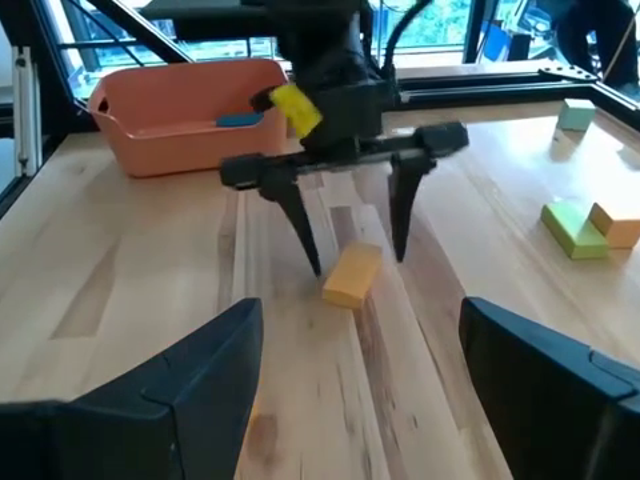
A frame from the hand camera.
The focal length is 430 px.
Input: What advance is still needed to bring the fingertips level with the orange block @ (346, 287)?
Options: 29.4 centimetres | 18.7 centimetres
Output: 18.7 centimetres
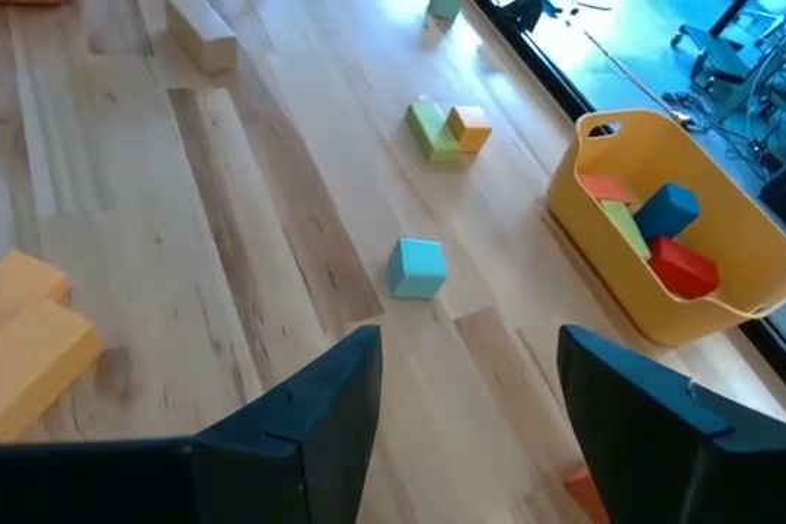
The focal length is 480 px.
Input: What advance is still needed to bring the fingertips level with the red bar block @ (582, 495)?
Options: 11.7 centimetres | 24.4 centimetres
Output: 11.7 centimetres
